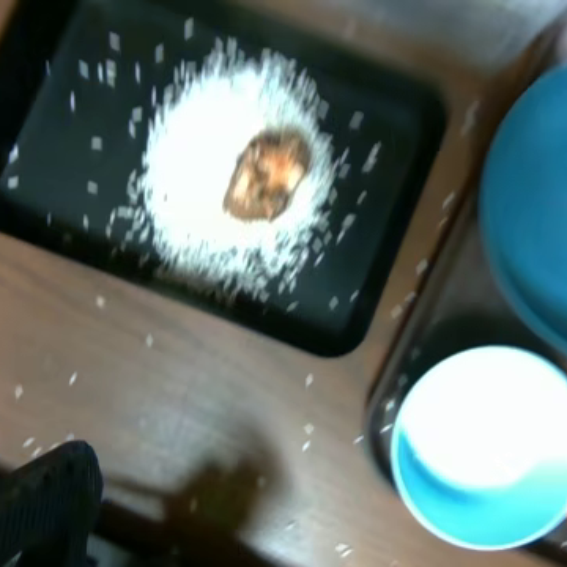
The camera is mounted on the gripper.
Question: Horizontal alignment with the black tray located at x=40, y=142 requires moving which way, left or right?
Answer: left

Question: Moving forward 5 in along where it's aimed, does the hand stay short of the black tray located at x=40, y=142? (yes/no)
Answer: yes

